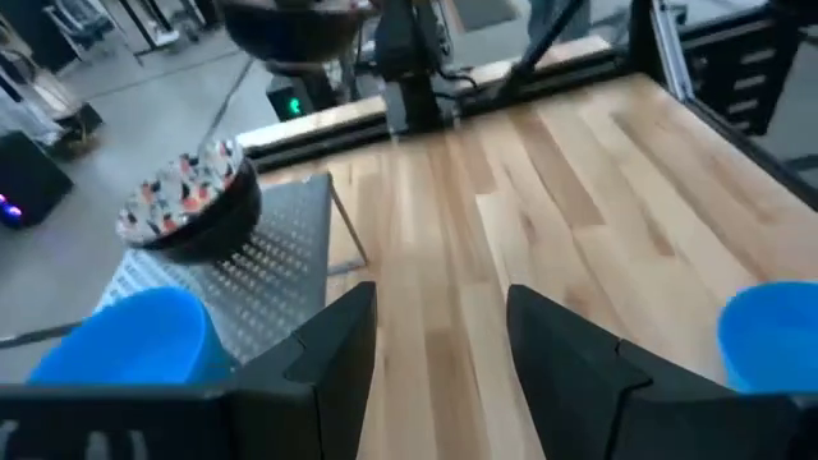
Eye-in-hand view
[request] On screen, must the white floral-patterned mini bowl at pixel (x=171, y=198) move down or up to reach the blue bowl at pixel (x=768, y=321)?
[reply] Down
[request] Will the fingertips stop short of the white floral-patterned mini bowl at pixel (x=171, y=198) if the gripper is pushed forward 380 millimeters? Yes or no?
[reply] No
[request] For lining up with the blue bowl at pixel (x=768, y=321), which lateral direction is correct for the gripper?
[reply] Right
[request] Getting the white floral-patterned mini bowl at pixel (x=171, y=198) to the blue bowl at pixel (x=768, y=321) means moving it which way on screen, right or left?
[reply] Right
